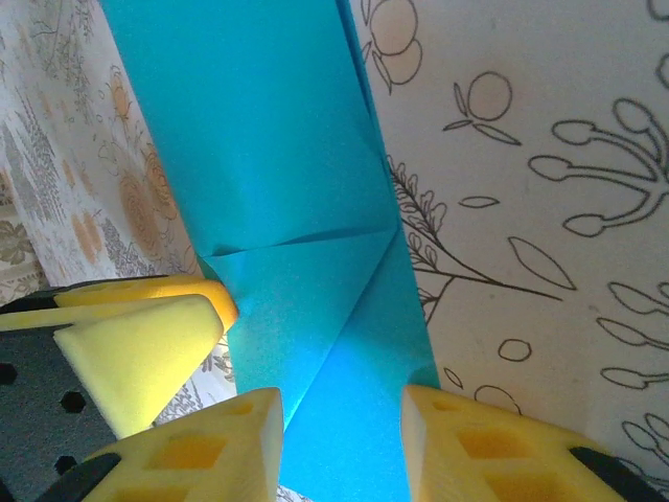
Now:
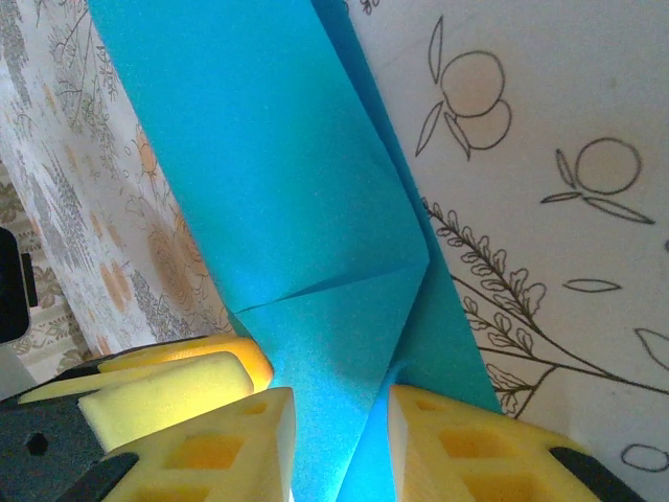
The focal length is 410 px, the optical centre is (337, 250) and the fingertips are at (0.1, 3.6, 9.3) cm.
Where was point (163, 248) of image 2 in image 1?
[133, 193]
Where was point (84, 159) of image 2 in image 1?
[58, 105]
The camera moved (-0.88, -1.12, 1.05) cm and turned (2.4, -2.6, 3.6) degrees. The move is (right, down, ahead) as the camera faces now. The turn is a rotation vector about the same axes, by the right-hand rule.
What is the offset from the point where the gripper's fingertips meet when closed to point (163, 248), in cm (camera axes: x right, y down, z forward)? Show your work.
Same point in image 1: (133, 193)
Lens distortion: small
Without the rotation = (133, 193) rotated by (-2.4, 2.6, -3.6) degrees = (154, 223)
Disparity in y = 223 − 248 = -25 px
Pixels from centre = 223 − 250 = -27 px
Depth = (focal length × move down − pixels from centre × move ahead) ÷ disparity = (410 × (-1.12) − (-27) × 1.05) ÷ (-25) = (-459.2 − (-28.35)) ÷ (-25) = -430.85 ÷ (-25) = 17.2 cm
Right of the camera = (x − centre x) × depth ÷ focal length = (163 − 337) × 17.2 ÷ 410 = -7.3 cm
Down from the camera = (y − centre y) × depth ÷ focal length = (248 − 250) × 17.2 ÷ 410 = -0.1 cm
From the fingertips = (right, down, depth) − fingertips = (-7.3, -0.1, 17.2) − (0.1, 3.6, 9.3) = (-7.4, -3.7, 7.9) cm
Would the fingertips close on that exact spot? no
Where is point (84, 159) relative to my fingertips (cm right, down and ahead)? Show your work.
Same point in image 1: (58, 105)
Lens distortion: small
Without the rotation = (58, 105) rotated by (-2.4, 2.6, -3.6) degrees = (80, 144)
Disparity in y = 144 − 159 = -15 px
Pixels from centre = 144 − 250 = -106 px
Depth = (focal length × move down − pixels from centre × move ahead) ÷ disparity = (410 × (-1.12) − (-106) × 1.05) ÷ (-15) = (-459.2 − (-111.3)) ÷ (-15) = -347.9 ÷ (-15) = 23.2 cm
Right of the camera ≈ -14.5 cm
Down from the camera ≈ -5.2 cm
From the fingertips = (right, down, depth) − fingertips = (-14.5, -5.2, 23.2) − (0.1, 3.6, 9.3) = (-14.6, -8.8, 13.9) cm
Would the fingertips close on that exact spot? no
